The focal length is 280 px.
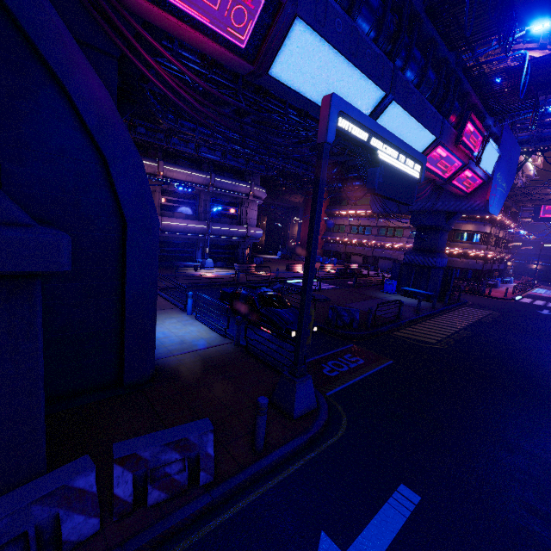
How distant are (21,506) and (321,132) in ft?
24.5

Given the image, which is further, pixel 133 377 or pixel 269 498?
pixel 133 377

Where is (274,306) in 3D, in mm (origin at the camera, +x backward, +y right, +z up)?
(-11828, -55, -1349)

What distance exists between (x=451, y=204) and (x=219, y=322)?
20203 millimetres

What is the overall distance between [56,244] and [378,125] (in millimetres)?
7343

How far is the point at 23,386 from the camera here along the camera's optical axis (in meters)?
3.51

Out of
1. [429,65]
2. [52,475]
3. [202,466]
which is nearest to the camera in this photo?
[52,475]

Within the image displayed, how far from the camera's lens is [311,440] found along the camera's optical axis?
19.6ft

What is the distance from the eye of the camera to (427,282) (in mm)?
23328

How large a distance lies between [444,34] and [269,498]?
1624 centimetres

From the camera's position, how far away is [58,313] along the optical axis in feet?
19.7

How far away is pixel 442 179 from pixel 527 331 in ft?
35.6

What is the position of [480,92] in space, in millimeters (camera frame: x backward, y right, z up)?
(-14438, 10760, 9587)

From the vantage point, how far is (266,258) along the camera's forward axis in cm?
4572

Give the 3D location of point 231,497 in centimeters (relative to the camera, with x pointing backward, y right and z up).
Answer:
(-459, -74, -370)

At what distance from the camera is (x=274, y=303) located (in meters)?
12.0

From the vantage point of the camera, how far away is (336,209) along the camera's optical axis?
47.6 metres

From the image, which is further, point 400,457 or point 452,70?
point 452,70

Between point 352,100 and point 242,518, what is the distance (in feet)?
37.1

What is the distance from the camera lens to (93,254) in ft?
20.4

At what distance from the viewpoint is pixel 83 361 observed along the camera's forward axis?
6457 millimetres

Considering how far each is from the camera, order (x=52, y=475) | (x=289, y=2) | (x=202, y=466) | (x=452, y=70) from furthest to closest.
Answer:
1. (x=452, y=70)
2. (x=289, y=2)
3. (x=202, y=466)
4. (x=52, y=475)
